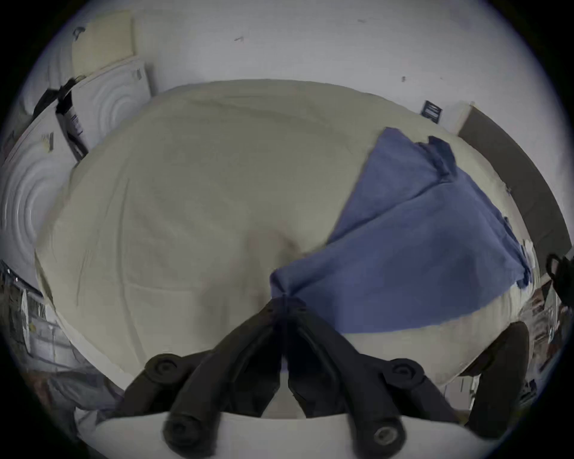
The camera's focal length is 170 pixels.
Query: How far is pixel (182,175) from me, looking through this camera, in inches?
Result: 7.4 in
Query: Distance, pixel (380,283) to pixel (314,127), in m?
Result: 0.269 m
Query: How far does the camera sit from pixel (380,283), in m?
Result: 0.147 m
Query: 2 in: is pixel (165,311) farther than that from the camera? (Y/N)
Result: Y
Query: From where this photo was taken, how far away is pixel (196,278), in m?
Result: 0.128 m
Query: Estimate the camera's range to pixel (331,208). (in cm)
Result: 17.5 cm
